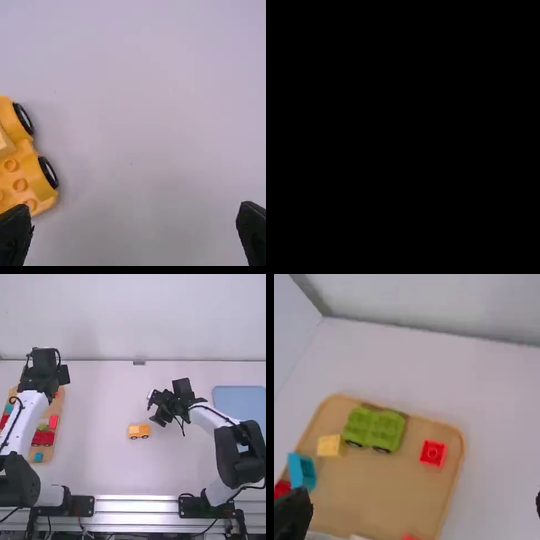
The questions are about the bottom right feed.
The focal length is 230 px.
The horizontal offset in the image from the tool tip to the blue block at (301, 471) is 186mm to the left.
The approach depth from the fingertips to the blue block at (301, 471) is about 209mm.
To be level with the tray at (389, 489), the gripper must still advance 187mm.
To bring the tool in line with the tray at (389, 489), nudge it left.
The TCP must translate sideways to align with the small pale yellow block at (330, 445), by 149mm to the left.
